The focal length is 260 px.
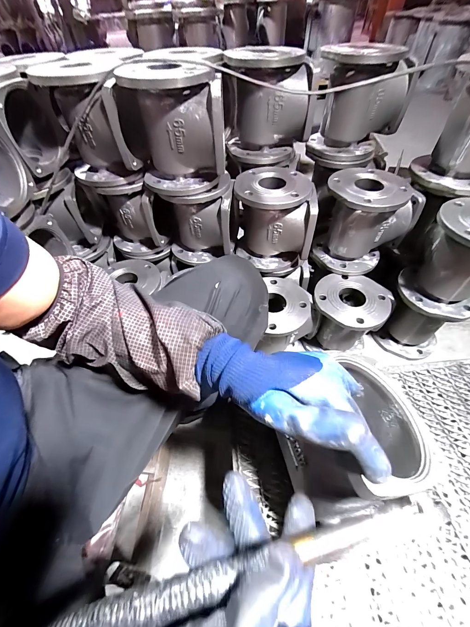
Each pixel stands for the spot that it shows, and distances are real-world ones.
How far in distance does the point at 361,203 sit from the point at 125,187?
0.526 m

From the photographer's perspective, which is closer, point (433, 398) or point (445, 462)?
point (445, 462)

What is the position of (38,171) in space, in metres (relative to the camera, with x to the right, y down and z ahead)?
(-0.422, -0.304, 0.571)

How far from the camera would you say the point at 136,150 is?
62.3 cm

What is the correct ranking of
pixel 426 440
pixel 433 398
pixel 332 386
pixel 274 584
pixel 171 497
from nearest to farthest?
pixel 274 584 < pixel 332 386 < pixel 426 440 < pixel 433 398 < pixel 171 497

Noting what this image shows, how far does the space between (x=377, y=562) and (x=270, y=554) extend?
1.044ft

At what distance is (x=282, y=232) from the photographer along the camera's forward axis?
628 mm

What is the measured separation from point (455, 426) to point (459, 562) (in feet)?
0.624

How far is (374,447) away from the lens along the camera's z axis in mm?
214

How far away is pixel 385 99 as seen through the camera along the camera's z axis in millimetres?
594

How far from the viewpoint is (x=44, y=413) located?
0.297m

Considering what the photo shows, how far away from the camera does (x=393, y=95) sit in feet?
1.945

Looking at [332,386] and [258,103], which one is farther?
[258,103]

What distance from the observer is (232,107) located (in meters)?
0.653

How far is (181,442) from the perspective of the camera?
2.070 ft

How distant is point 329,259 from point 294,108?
0.351m

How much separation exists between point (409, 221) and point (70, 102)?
0.767 meters

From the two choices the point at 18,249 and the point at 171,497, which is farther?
the point at 171,497

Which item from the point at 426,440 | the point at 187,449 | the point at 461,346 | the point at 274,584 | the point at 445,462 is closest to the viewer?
the point at 274,584

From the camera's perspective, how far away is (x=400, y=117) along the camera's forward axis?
0.654 metres

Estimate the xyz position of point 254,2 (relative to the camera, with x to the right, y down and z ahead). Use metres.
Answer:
(0.087, -1.379, 1.173)

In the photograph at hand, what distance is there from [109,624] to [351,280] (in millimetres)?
702

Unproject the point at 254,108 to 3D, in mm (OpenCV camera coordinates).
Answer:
(46, -471, 606)
